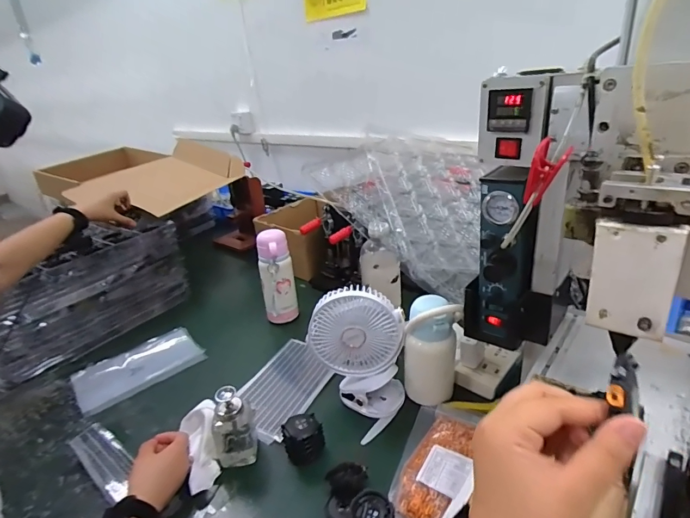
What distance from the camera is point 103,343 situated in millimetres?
945

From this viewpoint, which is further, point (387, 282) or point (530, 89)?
point (387, 282)

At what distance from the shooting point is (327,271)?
111.0 centimetres

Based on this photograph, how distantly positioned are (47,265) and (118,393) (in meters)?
0.34

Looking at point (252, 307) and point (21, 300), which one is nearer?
point (21, 300)

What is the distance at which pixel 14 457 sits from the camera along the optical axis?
0.66 metres

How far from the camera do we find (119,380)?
2.613 feet

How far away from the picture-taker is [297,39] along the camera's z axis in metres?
1.76

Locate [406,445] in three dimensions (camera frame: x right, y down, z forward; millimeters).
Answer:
(92, 282, 618)

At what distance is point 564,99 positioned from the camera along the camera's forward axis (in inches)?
17.58

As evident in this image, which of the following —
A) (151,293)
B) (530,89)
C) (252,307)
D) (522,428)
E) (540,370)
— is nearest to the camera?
(522,428)

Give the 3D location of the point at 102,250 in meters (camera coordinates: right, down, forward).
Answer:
(-0.559, -0.021, 0.945)

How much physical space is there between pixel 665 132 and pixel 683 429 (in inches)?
12.15

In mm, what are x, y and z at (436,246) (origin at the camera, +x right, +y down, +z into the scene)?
(167, -22, 745)

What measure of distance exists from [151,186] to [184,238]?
1.216 ft

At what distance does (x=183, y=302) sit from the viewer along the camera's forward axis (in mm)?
1097

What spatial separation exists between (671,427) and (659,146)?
11.70 inches

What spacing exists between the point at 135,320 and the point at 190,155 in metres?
0.74

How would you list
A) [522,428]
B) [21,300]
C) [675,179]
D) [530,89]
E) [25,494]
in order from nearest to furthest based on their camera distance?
[522,428], [675,179], [530,89], [25,494], [21,300]

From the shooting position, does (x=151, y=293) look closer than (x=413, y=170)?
No

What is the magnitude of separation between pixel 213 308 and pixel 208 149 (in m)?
0.73

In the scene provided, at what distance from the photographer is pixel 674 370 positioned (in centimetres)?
51.2

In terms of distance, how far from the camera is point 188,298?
112.2 centimetres
